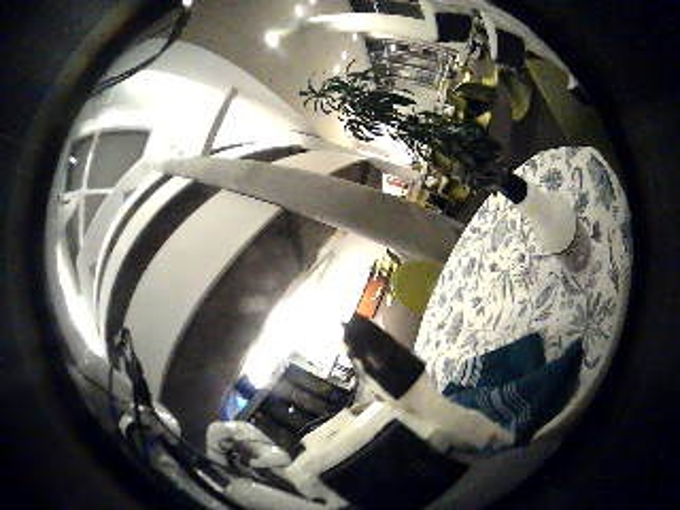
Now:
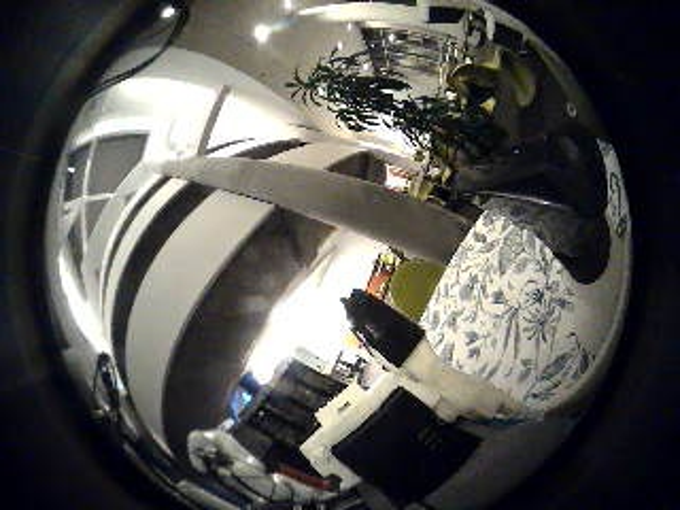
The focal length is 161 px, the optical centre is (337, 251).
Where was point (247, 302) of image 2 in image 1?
[248, 303]
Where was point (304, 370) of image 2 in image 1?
[302, 374]
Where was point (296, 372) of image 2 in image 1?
[293, 376]
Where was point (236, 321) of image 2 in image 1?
[236, 322]
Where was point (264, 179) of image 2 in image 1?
[270, 181]
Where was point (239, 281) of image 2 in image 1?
[240, 282]
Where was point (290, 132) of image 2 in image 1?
[292, 138]
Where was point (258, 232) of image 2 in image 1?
[262, 234]
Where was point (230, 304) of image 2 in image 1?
[231, 305]
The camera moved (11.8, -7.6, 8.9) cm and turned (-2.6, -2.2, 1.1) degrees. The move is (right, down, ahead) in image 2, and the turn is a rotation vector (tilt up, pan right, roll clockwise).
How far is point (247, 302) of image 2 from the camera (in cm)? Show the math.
Match in image 1: (248, 303)
Lens distortion: too large to triangulate
Estimated depth ≈ 214.9 cm
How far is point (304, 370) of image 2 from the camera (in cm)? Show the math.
Match in image 1: (302, 374)
Lens distortion: too large to triangulate
Estimated depth ≈ 335.0 cm
